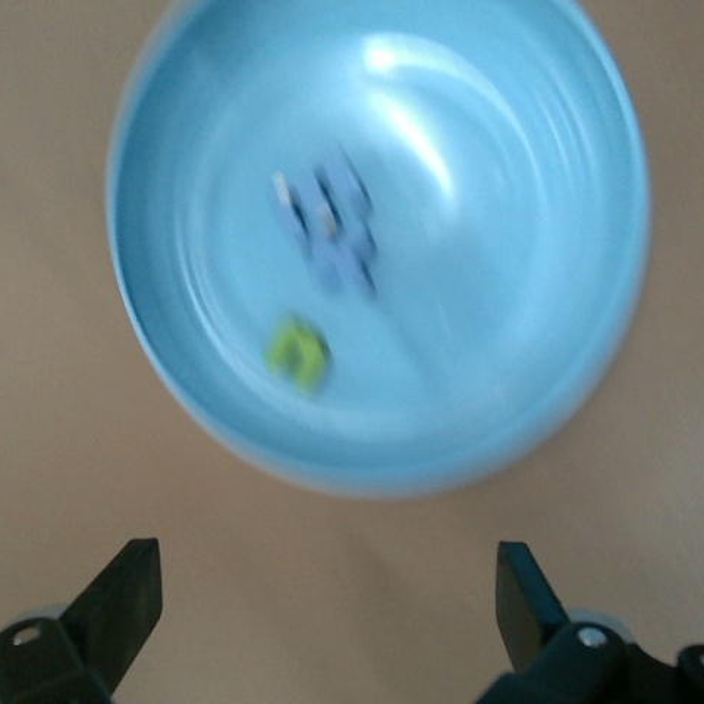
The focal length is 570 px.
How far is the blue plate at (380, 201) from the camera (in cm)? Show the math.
Real span: about 19.8 cm
Edge pixels: (112, 248), (646, 248)
Apparent span = 646 - 112 = 534 px
Distance from the camera = focal length * real span / apparent span = 570 * 19.8 / 534 = 21.1 cm
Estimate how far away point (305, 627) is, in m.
0.274
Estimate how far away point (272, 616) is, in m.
0.278
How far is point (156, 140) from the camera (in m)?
0.223
